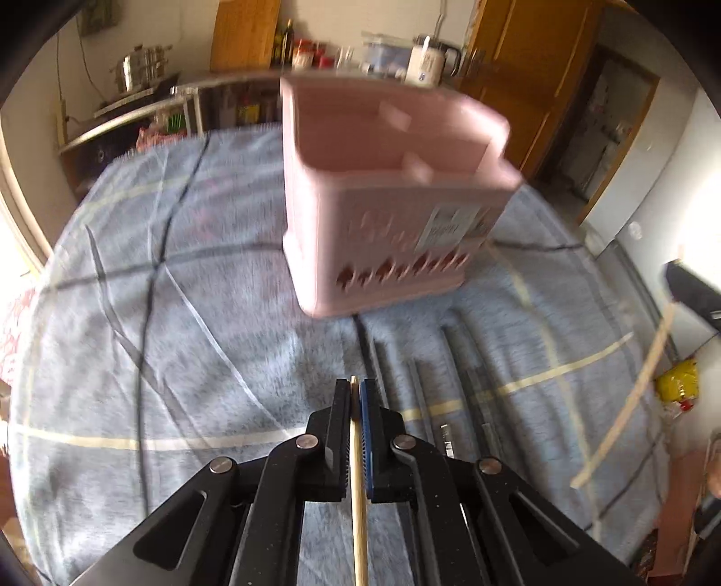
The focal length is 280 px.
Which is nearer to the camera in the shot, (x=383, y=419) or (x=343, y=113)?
(x=383, y=419)

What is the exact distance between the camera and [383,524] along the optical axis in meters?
0.128

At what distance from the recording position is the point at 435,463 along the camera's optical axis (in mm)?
69

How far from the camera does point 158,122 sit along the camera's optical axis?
27.56 inches

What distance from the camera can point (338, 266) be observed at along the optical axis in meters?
0.165

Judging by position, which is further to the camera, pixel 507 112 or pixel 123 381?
pixel 507 112

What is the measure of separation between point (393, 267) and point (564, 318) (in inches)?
7.97

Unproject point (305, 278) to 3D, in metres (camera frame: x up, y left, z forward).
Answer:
(0.026, 0.036, 0.187)

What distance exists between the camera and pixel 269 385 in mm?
162

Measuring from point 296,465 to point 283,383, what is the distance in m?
0.100

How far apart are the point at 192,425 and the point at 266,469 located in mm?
111

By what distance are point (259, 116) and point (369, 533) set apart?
1.533 metres

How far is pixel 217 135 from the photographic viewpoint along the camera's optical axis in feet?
1.128

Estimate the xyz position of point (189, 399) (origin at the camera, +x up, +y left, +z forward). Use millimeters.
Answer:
(-53, 107, 148)

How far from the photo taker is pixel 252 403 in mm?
155

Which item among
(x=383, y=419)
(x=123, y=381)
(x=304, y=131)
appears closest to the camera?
(x=383, y=419)

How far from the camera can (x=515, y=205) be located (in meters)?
0.342

